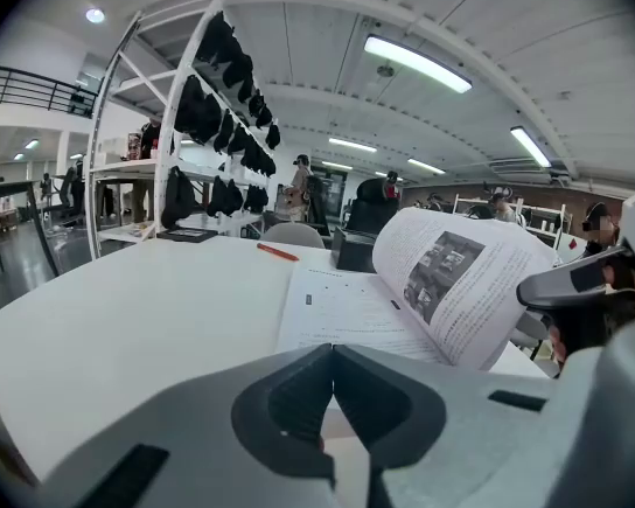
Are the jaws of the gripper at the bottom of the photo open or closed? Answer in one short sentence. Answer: The tips of the gripper's jaws are closed together.
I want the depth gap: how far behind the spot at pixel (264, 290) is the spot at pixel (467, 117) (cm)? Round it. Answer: 161 centimetres
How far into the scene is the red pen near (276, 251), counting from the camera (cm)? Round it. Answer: 43 centimetres
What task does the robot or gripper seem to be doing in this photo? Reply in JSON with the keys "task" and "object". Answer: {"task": "turning pages", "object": "printed booklet"}
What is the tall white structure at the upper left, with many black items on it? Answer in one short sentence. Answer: It is a tall white metal shelving rack.
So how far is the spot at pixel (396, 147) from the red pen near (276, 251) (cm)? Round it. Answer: 511 centimetres
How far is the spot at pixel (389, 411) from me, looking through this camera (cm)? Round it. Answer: 6 centimetres
